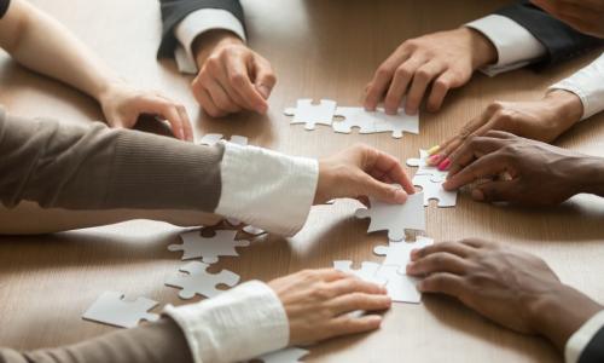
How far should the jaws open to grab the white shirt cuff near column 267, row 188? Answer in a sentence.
It measures about 0.10 m.
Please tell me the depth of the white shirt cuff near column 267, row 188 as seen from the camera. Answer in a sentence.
The white shirt cuff near column 267, row 188 sits about 1.50 m away.
